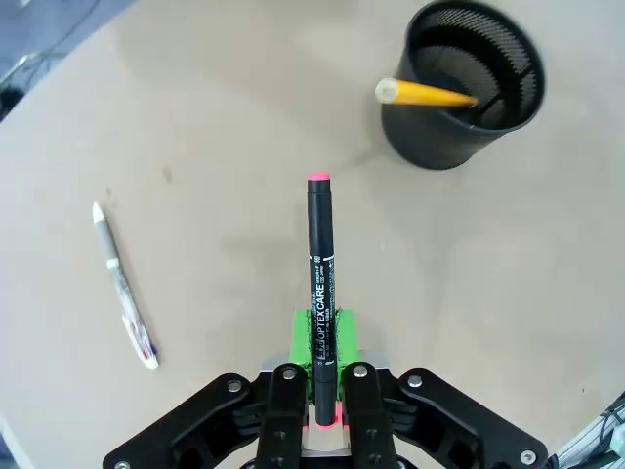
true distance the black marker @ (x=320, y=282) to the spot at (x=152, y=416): 9.2in
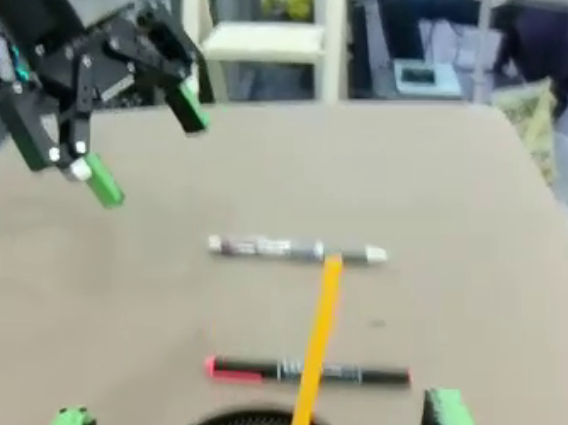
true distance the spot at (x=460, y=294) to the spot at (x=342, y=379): 4.9in
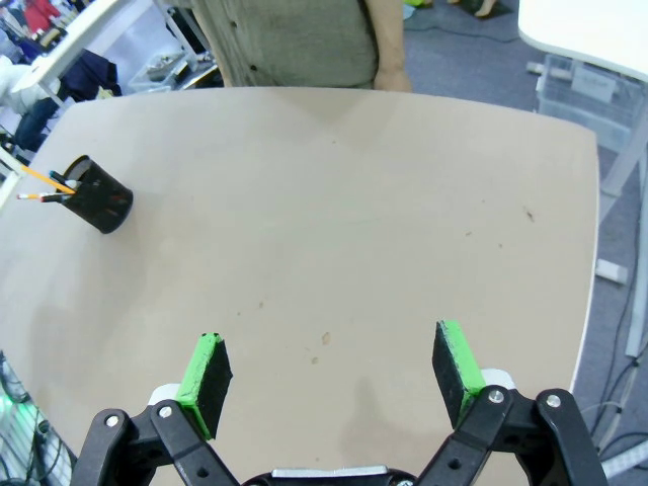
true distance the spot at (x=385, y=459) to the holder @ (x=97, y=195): 19.0in
